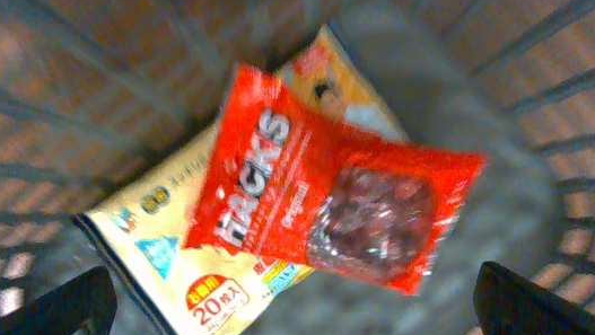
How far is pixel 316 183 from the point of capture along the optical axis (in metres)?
0.226

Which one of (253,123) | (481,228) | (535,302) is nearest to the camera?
(535,302)

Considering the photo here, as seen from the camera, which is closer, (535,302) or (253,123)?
(535,302)

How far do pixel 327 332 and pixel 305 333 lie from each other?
0.016 metres

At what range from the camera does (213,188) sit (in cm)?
23.3

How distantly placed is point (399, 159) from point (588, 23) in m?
0.115

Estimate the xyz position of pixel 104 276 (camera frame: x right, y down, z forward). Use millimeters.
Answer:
(-48, 27, 92)

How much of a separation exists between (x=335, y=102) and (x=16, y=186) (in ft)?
0.623

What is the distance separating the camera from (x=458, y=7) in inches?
8.74

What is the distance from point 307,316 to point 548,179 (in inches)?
7.84

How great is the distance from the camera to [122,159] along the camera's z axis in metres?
0.229

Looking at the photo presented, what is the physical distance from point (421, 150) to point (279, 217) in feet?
0.329

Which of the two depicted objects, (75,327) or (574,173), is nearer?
(75,327)

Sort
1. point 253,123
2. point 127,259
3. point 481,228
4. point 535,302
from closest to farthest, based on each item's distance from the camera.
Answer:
1. point 535,302
2. point 253,123
3. point 127,259
4. point 481,228

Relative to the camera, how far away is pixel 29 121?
15.1cm

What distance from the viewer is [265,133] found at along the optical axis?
0.741 ft

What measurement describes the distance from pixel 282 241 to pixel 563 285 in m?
0.176

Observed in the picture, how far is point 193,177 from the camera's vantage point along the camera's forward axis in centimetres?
23.8

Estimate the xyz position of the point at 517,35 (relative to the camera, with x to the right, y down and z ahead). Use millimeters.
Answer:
(124, -75, 203)

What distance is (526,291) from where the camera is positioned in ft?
0.252

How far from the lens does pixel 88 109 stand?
0.557 ft

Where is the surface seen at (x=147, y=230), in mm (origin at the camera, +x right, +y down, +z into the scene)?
(-98, 41, 242)
